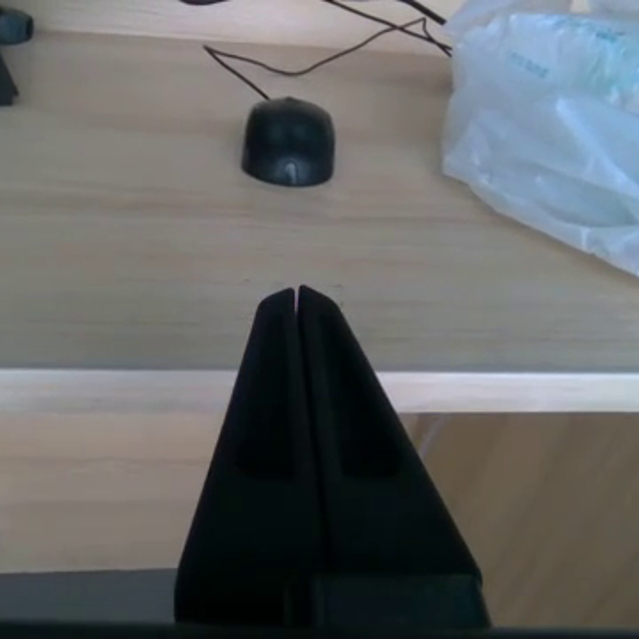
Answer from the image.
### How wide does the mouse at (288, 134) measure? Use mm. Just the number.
50

